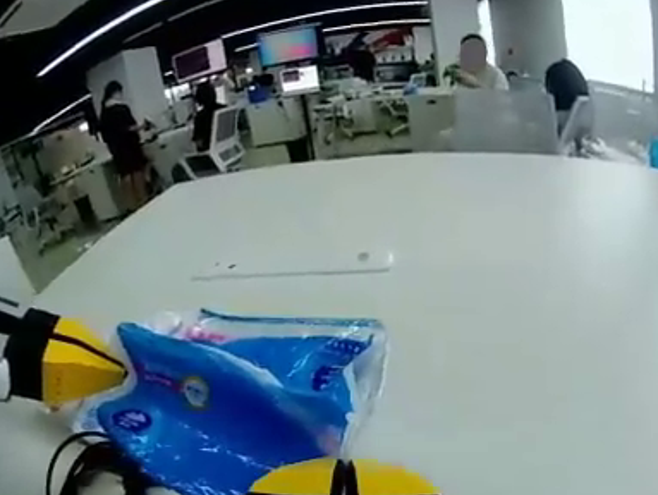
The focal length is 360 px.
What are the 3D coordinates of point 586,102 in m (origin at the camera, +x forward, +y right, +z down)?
(1.249, 1.142, -0.712)

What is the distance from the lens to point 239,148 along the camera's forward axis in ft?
10.494

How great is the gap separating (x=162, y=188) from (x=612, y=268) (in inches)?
151.64

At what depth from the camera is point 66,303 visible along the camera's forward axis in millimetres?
552

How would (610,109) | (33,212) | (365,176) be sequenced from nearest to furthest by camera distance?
(365,176) < (610,109) < (33,212)

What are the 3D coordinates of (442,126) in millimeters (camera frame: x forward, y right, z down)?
(2722, 894, -998)

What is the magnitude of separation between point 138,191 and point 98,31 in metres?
2.636

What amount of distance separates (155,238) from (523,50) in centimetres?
523.7

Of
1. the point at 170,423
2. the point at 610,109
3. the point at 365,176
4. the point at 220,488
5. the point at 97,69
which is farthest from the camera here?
the point at 97,69

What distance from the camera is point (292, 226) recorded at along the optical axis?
2.109 feet

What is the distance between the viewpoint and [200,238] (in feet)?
2.227

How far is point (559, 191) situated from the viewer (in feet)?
2.102

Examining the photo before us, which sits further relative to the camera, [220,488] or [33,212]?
[33,212]

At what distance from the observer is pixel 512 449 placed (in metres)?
0.216

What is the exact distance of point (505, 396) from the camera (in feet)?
0.857

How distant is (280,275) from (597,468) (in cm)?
43.2

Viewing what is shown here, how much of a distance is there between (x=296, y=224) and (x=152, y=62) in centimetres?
579.9

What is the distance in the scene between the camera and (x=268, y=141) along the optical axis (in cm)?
467.0

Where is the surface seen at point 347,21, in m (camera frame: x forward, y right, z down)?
(5.122, 0.272, -3.737)

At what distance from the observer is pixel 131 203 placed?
3.397m

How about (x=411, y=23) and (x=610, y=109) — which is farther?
(x=411, y=23)

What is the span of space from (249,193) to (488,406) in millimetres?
751

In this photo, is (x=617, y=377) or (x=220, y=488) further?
(x=617, y=377)
